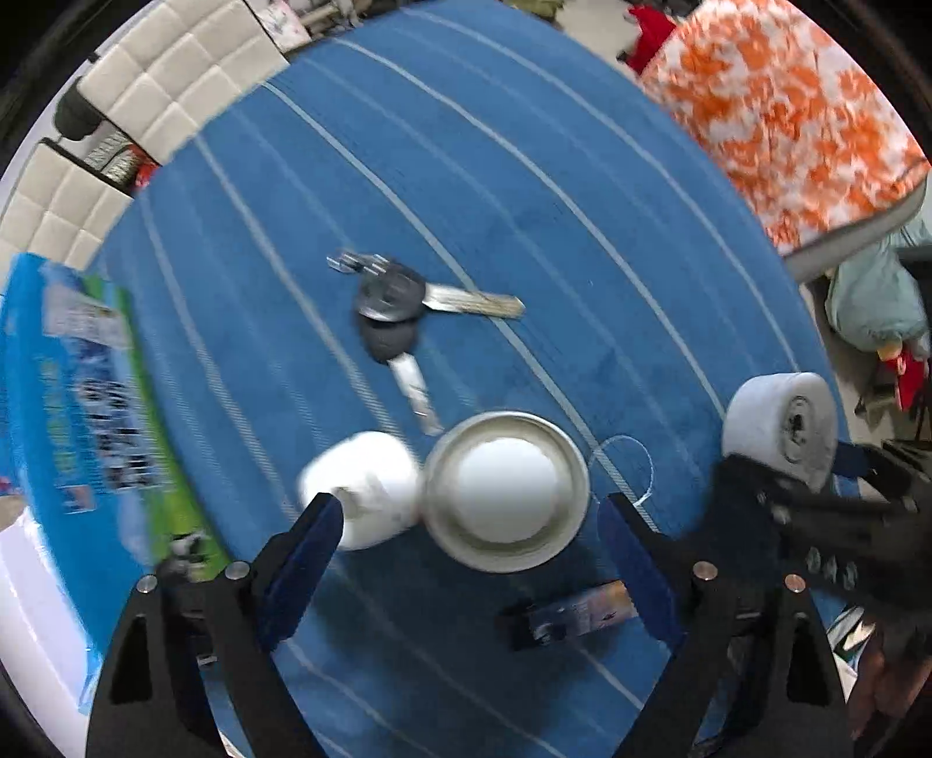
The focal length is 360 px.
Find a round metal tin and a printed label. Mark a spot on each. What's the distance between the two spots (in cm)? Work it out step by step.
Round metal tin: pixel (504, 490), depth ≈ 15.3 cm
Printed label: pixel (574, 613), depth ≈ 15.4 cm
Gap in the image plane ≈ 8.0 cm
Depth gap = 15.4 - 15.3 = 0.1 cm
Distance = √(gap in the image plane² + depth gap²) = √(8.0² + 0.1²) = 8.0 cm
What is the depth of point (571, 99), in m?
0.164
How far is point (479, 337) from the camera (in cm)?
16.5
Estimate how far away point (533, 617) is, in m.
0.155
